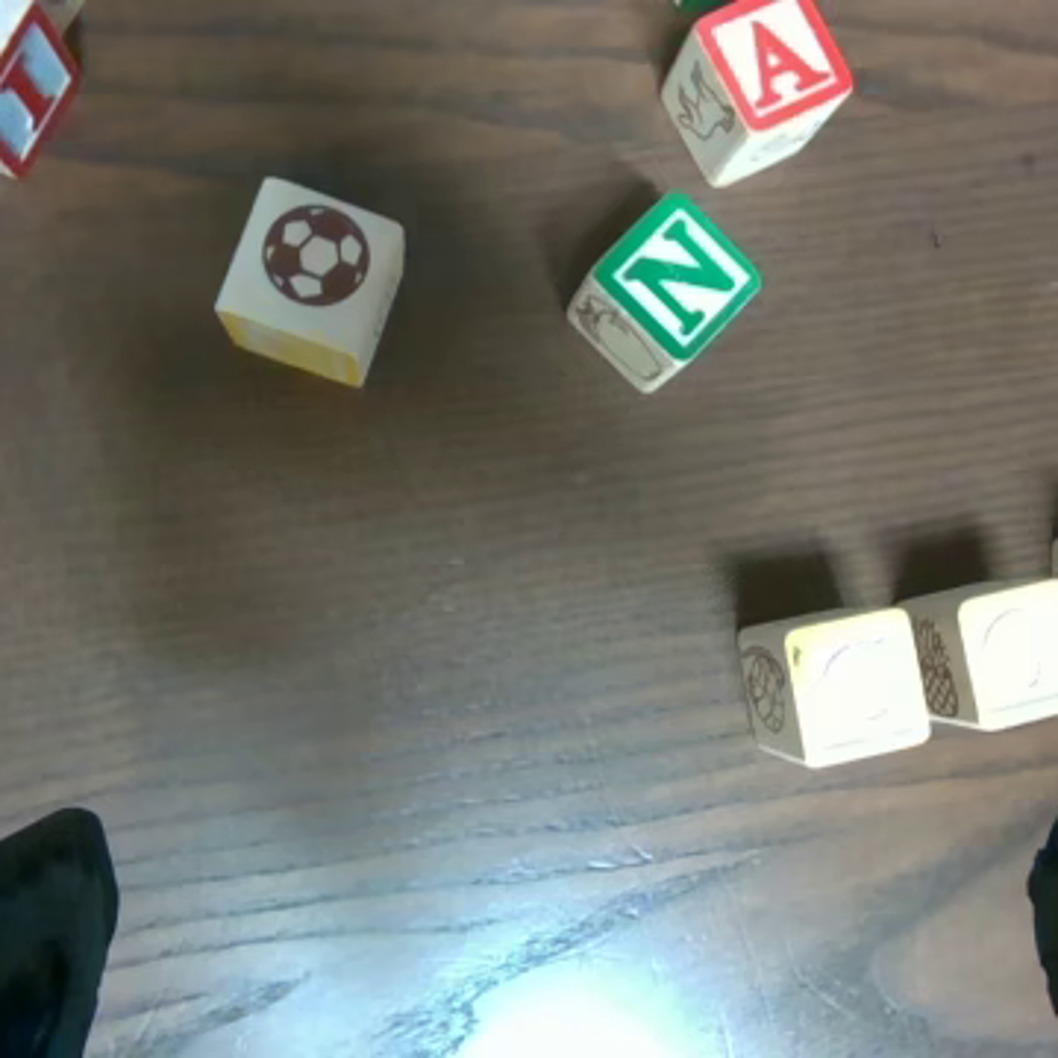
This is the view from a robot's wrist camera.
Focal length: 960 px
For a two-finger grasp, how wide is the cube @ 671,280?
Approximately 1.5 in

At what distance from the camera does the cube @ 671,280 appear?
Approximately 8.2 in

